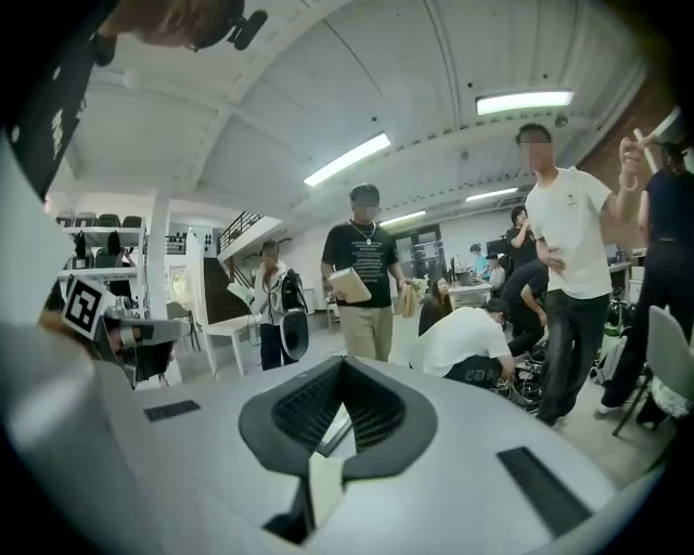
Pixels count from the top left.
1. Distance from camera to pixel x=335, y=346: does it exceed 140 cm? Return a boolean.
True
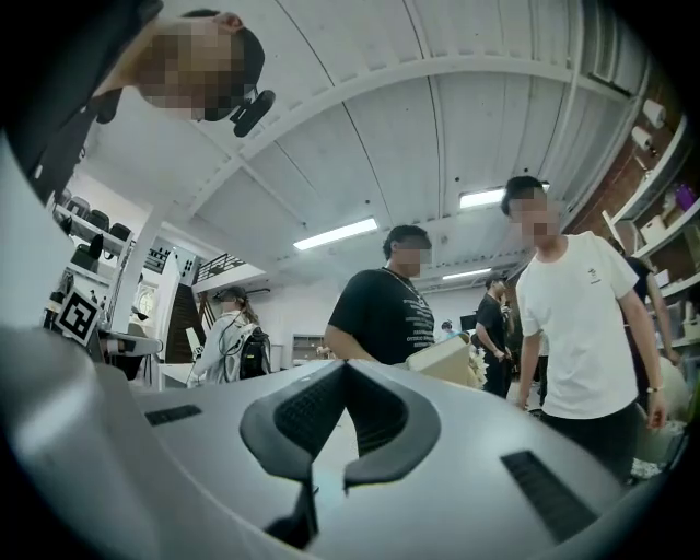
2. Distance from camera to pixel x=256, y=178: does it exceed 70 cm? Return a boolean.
True
